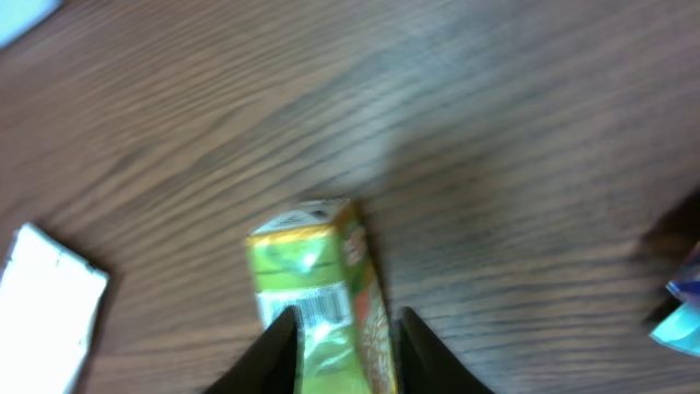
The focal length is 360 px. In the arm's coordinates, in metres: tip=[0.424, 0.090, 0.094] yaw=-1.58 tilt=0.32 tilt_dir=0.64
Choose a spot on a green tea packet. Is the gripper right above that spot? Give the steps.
Green tea packet: pixel (312, 268)
Where the gripper would land: (384, 230)
Error right in the image ≈ -0.021 m
Error up in the image ≈ 0.001 m
Image right, in the arm's axes = (cos(yaw), sin(yaw)) = (cos(-1.58), sin(-1.58)) = (-0.009, -1.000)
Image up, in the arm's axes = (-sin(yaw), cos(yaw)) = (1.000, -0.009)
Move = error right * image right + error up * image up = -0.021 * (-0.009, -1.000) + 0.001 * (1.000, -0.009) = (0.001, 0.021) m
Goal = tip + move = (0.424, 0.090) + (0.001, 0.021) = (0.425, 0.111) m
Length of the move = sqrt(0.001^2 + 0.021^2) = 0.021 m
Lined up (within 0.02 m)? 0.021 >= 0.02, so no
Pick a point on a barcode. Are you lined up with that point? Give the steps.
Barcode: pixel (322, 302)
Where the gripper would land: (384, 230)
Error right in the image ≈ -0.017 m
Error up in the image ≈ -0.012 m
Image right, in the arm's axes = (cos(yaw), sin(yaw)) = (cos(-1.58), sin(-1.58)) = (-0.009, -1.000)
Image up, in the arm's axes = (-sin(yaw), cos(yaw)) = (1.000, -0.009)
Move = error right * image right + error up * image up = -0.017 * (-0.009, -1.000) + (-0.012) * (1.000, -0.009) = (-0.012, 0.017) m
Goal = tip + move = (0.424, 0.090) + (-0.012, 0.017) = (0.412, 0.107) m
Length of the move = sqrt((-0.012)^2 + 0.017^2) = 0.021 m
Lined up (within 0.02 m)? 0.021 >= 0.02, so no
